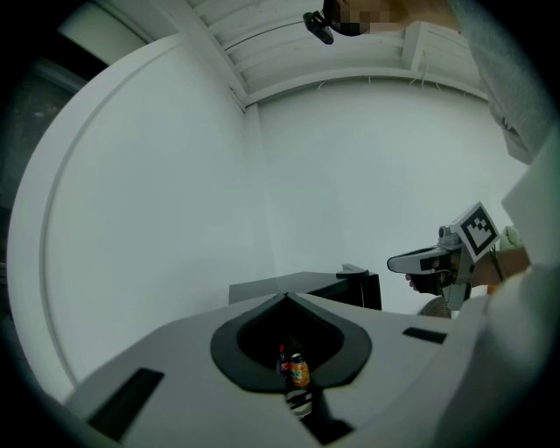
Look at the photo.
Point column 321, row 175 is how far from the camera (metres)? Answer: 0.866
I'd like to know the distance between point column 279, row 154 and point column 317, row 252. Give it in metres. Answer: 0.792
I'd like the distance from the camera to point column 317, row 252. Give it in metres. Answer: 0.792
Is point column 236, row 283 more than 1 m from where the picture was taken? Write 1 for yes and 0 for no. Answer: 0
Determine whether point column 322, row 250 or point column 222, row 218 is closer to the camera. Answer: point column 222, row 218
